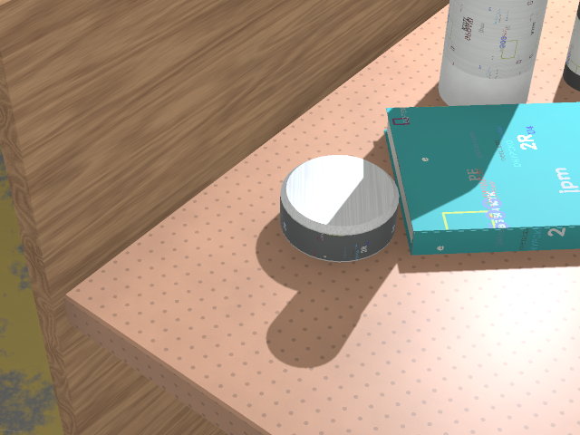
At what distance from the camera does the can at pixel (x=339, y=208) appear? [m] -> approx. 0.743 m
Can you tell if the surface at (x=315, y=262) is more than 0.4 m away from the camera? -> yes
What depth would a depth sensor at the camera report for the surface at (x=497, y=237)? [m] -> approx. 0.754 m
Measure how far the surface at (x=387, y=197) and the can at pixel (x=339, y=208) are from each other. [m] -> approx. 0.037 m
Not the pixel distance, the real one: how far is the surface at (x=490, y=84) from the surface at (x=483, y=31)? [m] -> approx. 0.050 m
